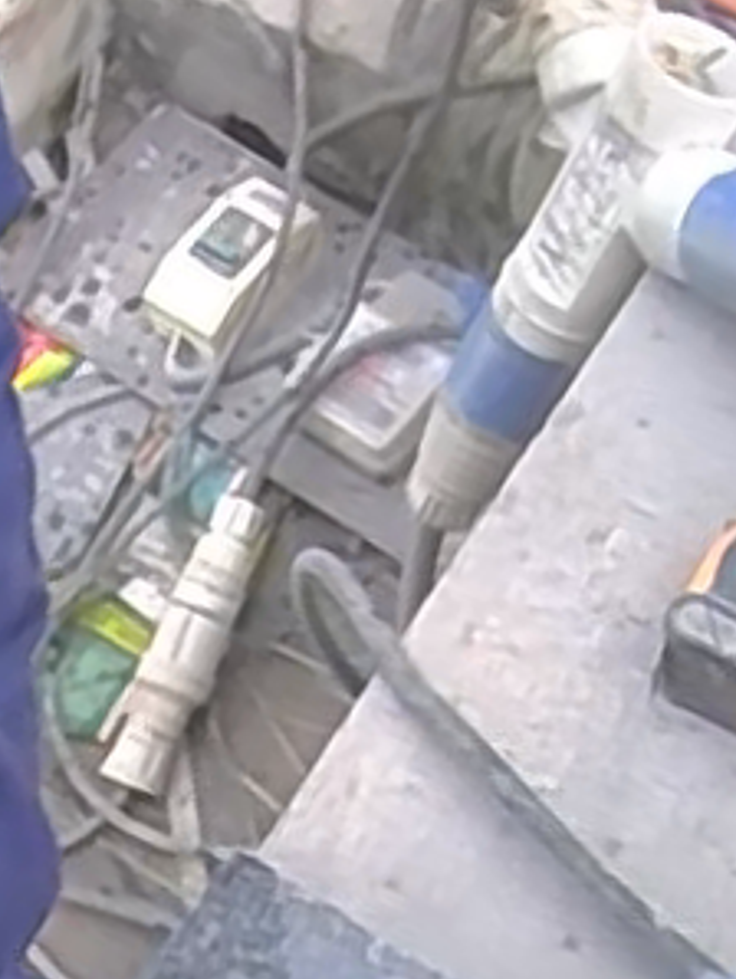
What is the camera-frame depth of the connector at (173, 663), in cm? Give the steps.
Edge pixels: (258, 500), (119, 790)
Real size parallel to the image plane ~ 23.0 cm
Apparent size = sqrt((258 - 119)**2 + (790 - 500)**2) = 322 px
Focal length ~ 1890 px
Distance from the camera = focal length * real size / apparent size = 1890 * 23.0 / 322 = 135.0 cm
